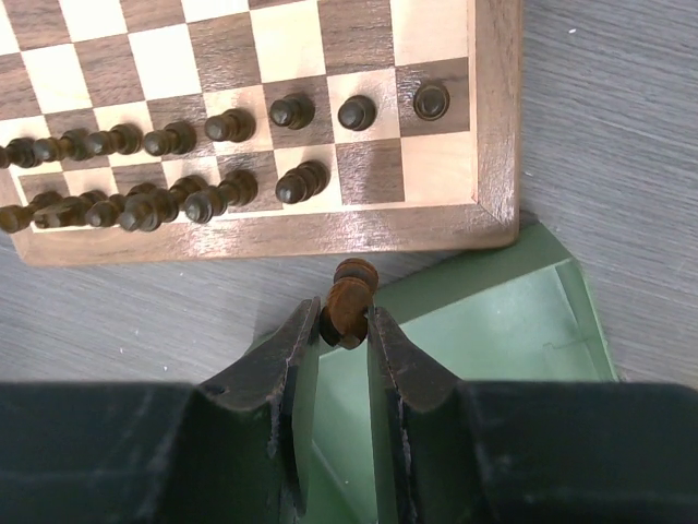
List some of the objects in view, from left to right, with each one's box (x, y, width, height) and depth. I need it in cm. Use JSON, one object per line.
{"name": "wooden chessboard", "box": [0, 0, 522, 265], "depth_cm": 18.4}
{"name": "dark chess pawn", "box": [0, 191, 62, 43], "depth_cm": 21.0}
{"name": "dark chess pawn", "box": [0, 138, 41, 30], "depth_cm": 21.8}
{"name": "dark chess pawn", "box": [33, 129, 58, 34], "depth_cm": 21.0}
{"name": "dark chess pawn", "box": [34, 190, 73, 39], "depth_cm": 20.6}
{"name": "dark chess pawn", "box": [85, 123, 58, 33], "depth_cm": 20.6}
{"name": "dark chess pawn", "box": [119, 176, 88, 57], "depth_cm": 17.4}
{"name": "dark chess pawn", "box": [144, 121, 52, 35], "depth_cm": 19.9}
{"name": "dark chess pawn", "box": [184, 170, 74, 54], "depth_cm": 20.1}
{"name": "dark chess pawn", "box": [205, 108, 51, 35], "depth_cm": 18.8}
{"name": "dark chess pawn", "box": [269, 94, 46, 36], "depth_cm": 17.7}
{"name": "dark chess pawn", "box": [276, 160, 54, 44], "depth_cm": 18.1}
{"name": "green box", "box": [301, 225, 316, 299], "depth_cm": 23.8}
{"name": "dark chess pawn", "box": [338, 95, 39, 37], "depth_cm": 16.7}
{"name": "dark chess pawn", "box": [413, 83, 37, 38], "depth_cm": 16.1}

